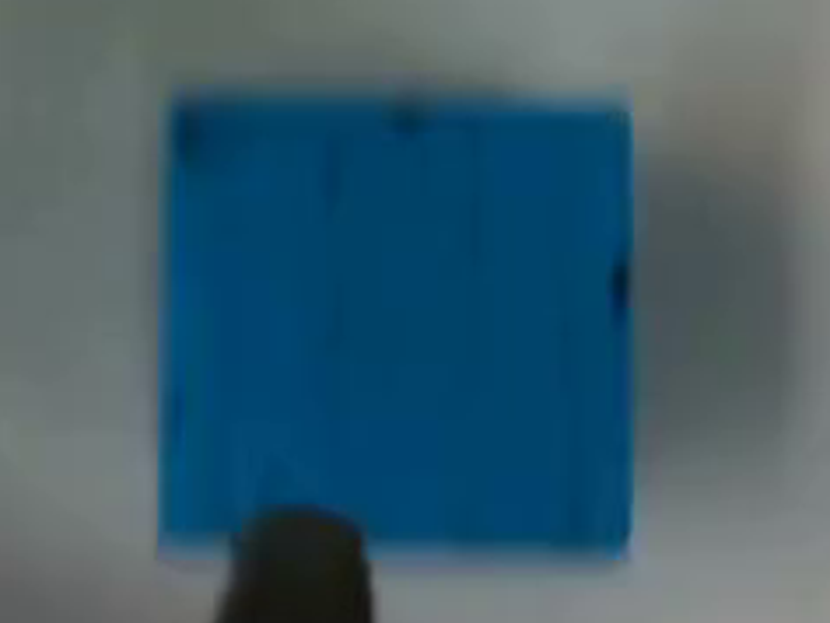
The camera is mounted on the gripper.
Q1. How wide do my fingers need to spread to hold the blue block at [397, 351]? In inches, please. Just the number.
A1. 1.9

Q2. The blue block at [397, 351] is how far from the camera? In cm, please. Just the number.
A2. 22.5

